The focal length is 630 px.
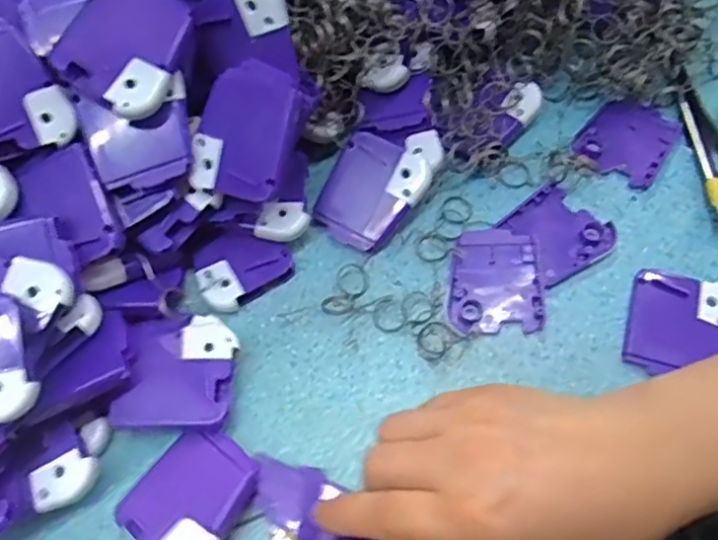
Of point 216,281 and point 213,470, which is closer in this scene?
point 213,470

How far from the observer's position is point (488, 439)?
0.248 meters

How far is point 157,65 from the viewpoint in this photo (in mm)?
293

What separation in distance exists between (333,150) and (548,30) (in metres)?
0.150

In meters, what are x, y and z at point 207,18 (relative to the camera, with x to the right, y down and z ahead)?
(-0.076, -0.127, 0.316)

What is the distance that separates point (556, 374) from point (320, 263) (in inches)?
5.60

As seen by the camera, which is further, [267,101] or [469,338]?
[469,338]

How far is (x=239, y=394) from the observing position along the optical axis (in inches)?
12.79

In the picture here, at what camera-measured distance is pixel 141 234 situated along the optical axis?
12.69 inches

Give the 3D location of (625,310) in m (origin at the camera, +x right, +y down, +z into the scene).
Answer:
(0.146, 0.022, 0.342)

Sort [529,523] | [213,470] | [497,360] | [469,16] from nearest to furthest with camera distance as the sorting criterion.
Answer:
[529,523] < [213,470] < [497,360] < [469,16]

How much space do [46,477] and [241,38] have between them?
0.232m

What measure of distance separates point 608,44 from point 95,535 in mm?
392

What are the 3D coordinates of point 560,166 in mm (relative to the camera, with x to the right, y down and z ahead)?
(118, -60, 366)

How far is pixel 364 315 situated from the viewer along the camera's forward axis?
343mm

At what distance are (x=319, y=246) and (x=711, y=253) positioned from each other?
0.222m

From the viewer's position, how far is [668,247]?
0.357m

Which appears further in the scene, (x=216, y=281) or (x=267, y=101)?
(x=216, y=281)

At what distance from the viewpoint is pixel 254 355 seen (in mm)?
334

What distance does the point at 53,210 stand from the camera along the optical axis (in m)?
0.302

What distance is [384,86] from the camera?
364mm

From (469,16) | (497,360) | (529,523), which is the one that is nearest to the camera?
(529,523)

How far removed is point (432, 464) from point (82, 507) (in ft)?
0.586
